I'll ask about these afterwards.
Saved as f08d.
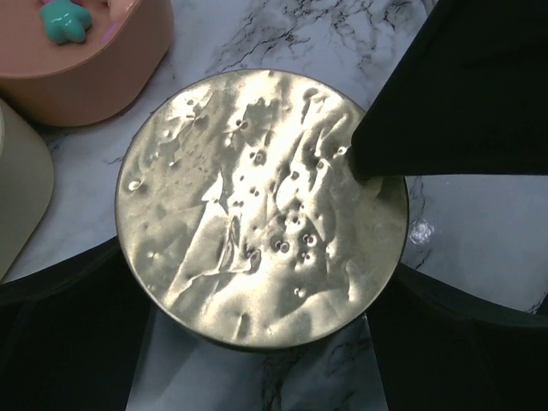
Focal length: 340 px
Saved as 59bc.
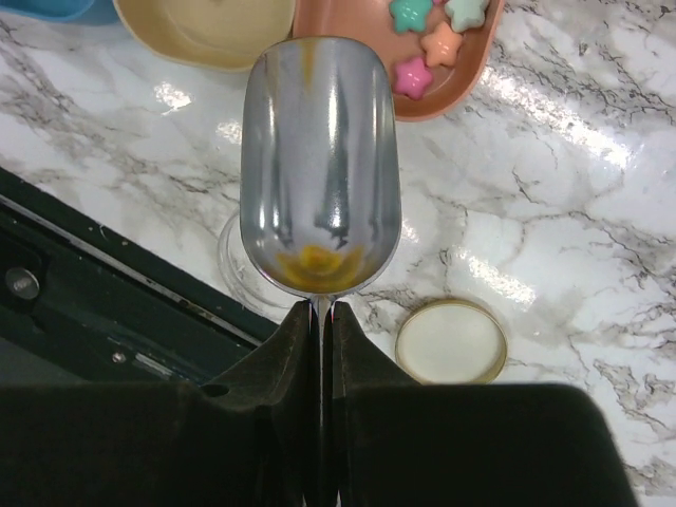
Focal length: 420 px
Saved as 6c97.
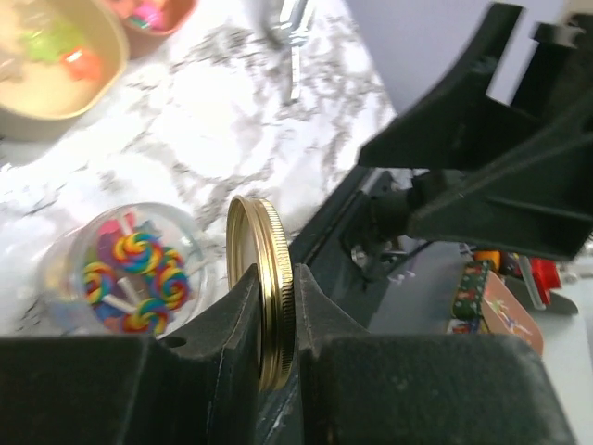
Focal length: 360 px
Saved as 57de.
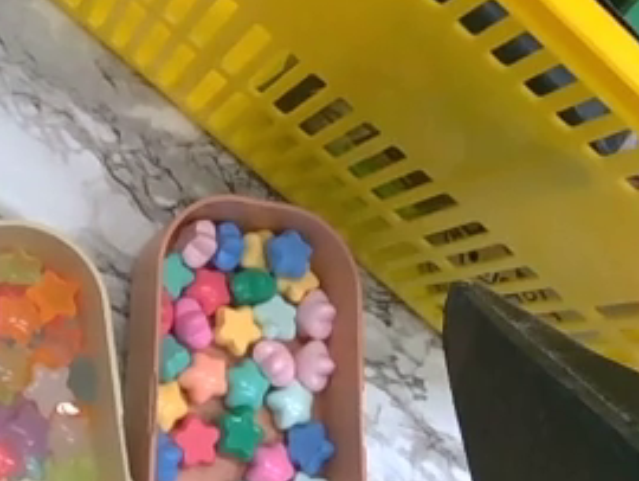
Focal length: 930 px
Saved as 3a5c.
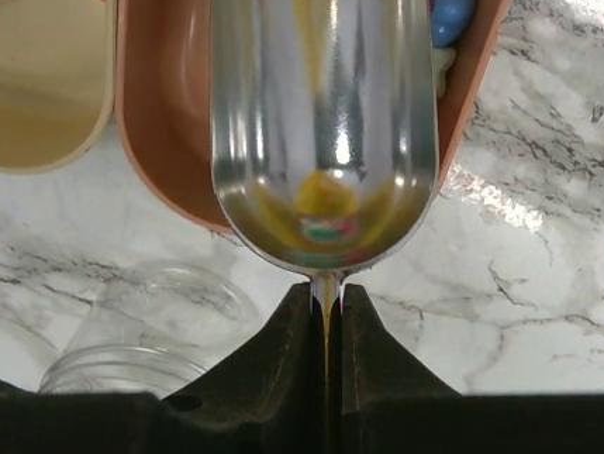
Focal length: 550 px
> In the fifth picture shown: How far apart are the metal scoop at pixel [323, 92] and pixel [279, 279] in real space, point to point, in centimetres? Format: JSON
{"result_cm": 13.5}
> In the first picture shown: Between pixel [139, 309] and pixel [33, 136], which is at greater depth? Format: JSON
{"result": "pixel [33, 136]"}
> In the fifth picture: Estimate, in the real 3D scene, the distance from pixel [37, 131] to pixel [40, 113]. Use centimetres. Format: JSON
{"result_cm": 1.2}
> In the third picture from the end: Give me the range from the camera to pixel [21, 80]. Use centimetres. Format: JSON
{"result_cm": 21.8}
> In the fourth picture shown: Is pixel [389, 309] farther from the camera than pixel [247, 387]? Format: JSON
{"result": true}
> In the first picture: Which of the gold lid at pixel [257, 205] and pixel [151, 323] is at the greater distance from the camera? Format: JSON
{"result": "pixel [151, 323]"}
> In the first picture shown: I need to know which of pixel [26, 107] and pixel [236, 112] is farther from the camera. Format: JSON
{"result": "pixel [26, 107]"}
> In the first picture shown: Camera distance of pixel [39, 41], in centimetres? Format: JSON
{"result_cm": 17.1}
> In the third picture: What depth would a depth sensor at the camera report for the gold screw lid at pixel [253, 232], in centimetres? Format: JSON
{"result_cm": 13.2}
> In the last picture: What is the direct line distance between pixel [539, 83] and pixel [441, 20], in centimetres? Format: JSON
{"result_cm": 5.3}
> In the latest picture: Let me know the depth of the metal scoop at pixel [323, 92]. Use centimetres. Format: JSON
{"result_cm": 13.0}
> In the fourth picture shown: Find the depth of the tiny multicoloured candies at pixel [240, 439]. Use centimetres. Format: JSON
{"result_cm": 41.5}
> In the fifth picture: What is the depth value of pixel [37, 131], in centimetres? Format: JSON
{"result_cm": 19.9}
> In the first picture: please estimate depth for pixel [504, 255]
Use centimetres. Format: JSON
{"result_cm": 16.4}
